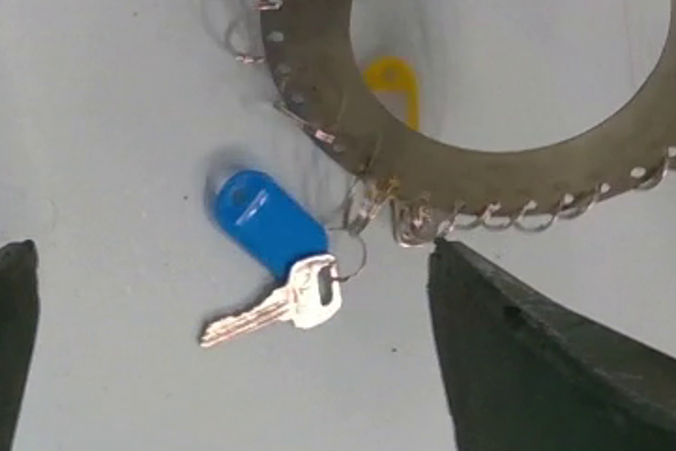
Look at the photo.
- Edge to edge, how wide is the blue tag at (261, 216) (centimetres)? Answer in JSON.
- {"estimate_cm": 2.2}
- What's the length of the vector from the blue tag at (261, 216) to the yellow tag at (397, 75) (centimetres)? Answer in JSON.
- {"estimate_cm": 7.7}
- the depth at the yellow tag at (397, 75) (centimetres)? Answer in JSON.
- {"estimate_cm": 28.5}
